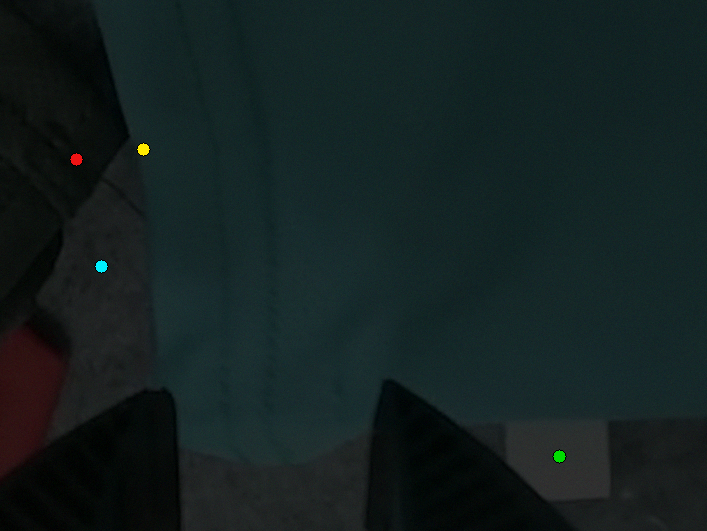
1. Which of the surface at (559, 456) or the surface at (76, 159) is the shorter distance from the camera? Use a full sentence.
Looking at the surface at (559, 456) and the surface at (76, 159), the camera sits closer to the surface at (76, 159).
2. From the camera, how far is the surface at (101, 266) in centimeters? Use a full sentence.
Looking through the camera, the surface at (101, 266) is about 14.8 cm away.
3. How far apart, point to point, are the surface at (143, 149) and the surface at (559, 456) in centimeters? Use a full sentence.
The Euclidean distance from the surface at (143, 149) to the surface at (559, 456) measures 7.8 cm.
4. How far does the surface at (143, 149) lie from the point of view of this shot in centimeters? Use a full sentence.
The camera sees the surface at (143, 149) at a depth of 14.2 cm.
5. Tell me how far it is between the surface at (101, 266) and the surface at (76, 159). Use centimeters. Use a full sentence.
From the surface at (101, 266) to the surface at (76, 159) it is 1.7 cm.
